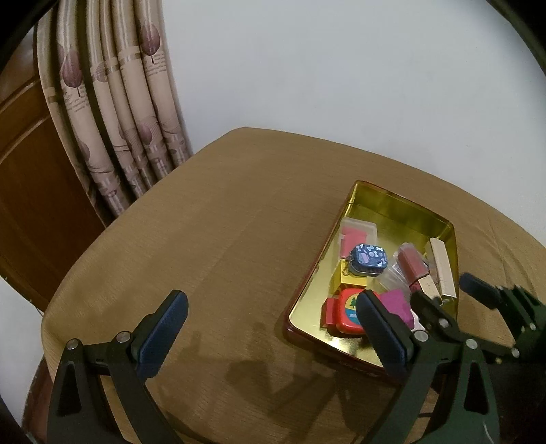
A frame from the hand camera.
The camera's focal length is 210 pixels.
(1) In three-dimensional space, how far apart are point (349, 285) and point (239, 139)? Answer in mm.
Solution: 469 mm
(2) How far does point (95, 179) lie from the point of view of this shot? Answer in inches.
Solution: 19.5 in
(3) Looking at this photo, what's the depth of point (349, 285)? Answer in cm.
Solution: 18.9 cm
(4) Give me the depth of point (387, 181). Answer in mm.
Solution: 394 mm
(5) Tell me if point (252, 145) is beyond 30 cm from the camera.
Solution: yes
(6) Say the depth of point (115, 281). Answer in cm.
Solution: 23.8 cm
